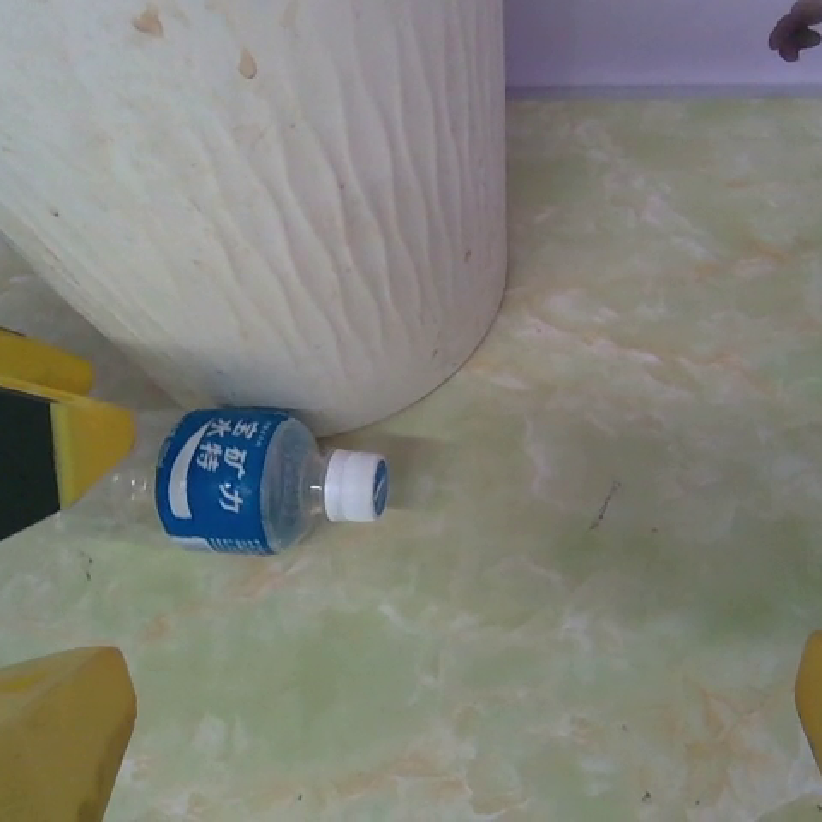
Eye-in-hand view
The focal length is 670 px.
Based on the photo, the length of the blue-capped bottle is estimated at 9.4 cm.
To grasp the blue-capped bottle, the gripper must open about 6.0 cm.
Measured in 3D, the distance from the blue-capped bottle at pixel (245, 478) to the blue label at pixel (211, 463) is 1.6 cm.
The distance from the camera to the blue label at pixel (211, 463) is 26.9 cm.
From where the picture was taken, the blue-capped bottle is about 26.5 cm away.
